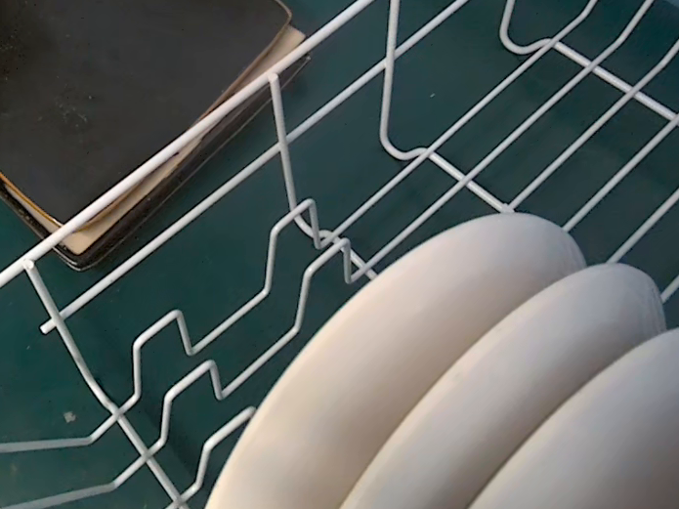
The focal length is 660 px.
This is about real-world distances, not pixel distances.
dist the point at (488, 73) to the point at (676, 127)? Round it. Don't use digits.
Ten centimetres

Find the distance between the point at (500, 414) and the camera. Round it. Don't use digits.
Nineteen centimetres

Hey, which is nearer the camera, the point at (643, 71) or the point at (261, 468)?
The point at (261, 468)

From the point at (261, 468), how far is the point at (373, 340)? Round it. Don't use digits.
Four centimetres

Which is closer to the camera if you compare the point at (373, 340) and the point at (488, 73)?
The point at (373, 340)

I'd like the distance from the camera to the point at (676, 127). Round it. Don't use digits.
Forty-five centimetres

